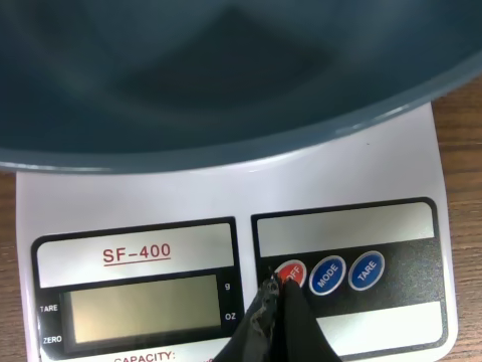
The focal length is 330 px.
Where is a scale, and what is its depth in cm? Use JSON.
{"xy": [151, 249], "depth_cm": 11.3}
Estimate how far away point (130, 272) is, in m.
0.11
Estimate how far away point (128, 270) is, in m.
0.11
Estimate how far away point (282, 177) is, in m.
0.12
